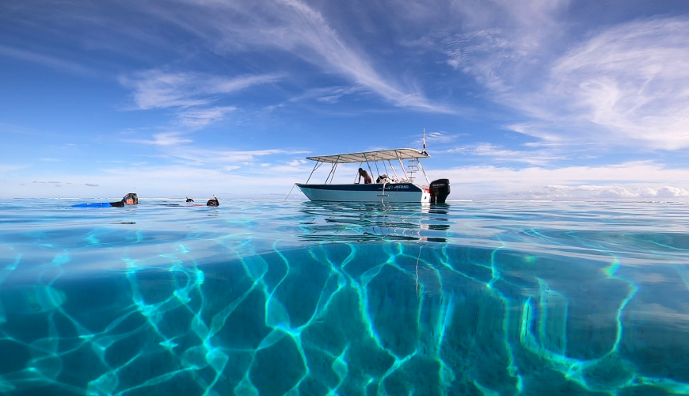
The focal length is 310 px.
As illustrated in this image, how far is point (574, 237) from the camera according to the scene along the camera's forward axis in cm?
543

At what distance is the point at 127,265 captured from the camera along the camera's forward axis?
3.39 metres

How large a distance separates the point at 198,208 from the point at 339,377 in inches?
557

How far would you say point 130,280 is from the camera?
3.02 metres

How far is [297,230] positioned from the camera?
601 centimetres

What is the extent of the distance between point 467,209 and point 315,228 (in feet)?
38.6

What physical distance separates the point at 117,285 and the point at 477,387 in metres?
3.31

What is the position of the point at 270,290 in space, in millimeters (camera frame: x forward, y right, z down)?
(3152, -748, 932)

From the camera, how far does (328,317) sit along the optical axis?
9.52 feet

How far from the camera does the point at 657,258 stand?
12.8 feet

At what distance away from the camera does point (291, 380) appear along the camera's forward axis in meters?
2.53

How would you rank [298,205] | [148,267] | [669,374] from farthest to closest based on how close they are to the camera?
1. [298,205]
2. [148,267]
3. [669,374]

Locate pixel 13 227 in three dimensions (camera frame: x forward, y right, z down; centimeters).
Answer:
(683, -724, 65)

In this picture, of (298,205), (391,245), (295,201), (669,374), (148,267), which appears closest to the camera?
(669,374)

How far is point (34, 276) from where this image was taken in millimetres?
3100

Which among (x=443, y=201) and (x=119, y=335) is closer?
(x=119, y=335)

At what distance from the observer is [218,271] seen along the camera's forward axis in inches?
130

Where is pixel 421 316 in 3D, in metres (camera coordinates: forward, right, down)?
(2.84, 0.70, 1.08)

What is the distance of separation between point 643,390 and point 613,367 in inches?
7.6

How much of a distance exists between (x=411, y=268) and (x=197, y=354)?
7.19ft

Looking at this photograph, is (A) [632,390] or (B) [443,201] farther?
(B) [443,201]

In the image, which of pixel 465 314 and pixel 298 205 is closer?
pixel 465 314

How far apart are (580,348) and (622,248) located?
3024 mm
